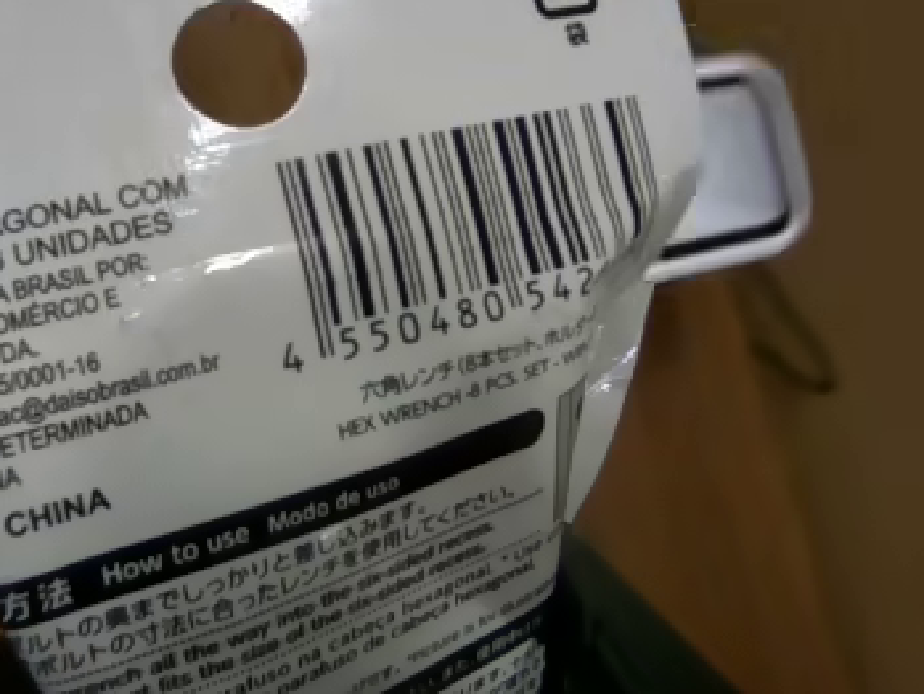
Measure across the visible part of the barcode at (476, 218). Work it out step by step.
Physical size ~ 1.3 cm
Edges: (455, 129), (492, 286)
Size in pixels = sqrt((492 - 455)**2 + (286 - 129)**2) = 161 px
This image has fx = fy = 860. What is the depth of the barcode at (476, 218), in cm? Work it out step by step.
Distance from the camera = focal length * physical size / size in pixels = 860 * 1.3 / 161 = 6.9 cm
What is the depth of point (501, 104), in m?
0.07
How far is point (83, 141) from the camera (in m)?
0.06
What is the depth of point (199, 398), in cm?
6.2
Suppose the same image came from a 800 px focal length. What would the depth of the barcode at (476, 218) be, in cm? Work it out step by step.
Distance from the camera = focal length * physical size / size in pixels = 800 * 1.3 / 161 = 6.5 cm
